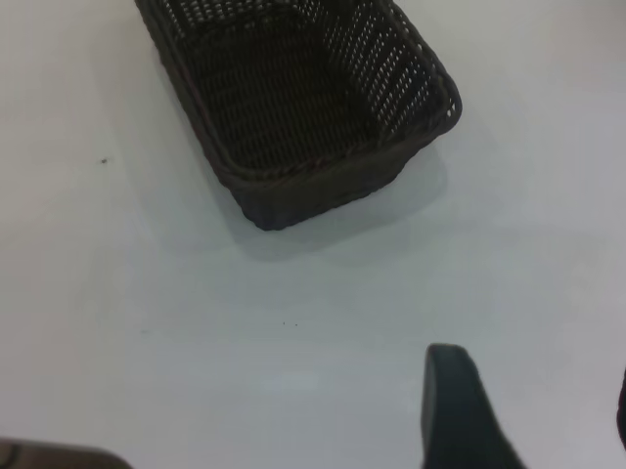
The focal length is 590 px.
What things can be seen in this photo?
Dark woven basket, pale surface, dark gripper parts
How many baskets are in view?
There is one basket in view.
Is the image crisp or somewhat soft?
The image is somewhat soft, with fine details slightly blurred.
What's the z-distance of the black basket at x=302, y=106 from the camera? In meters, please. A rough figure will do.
about 0.56m
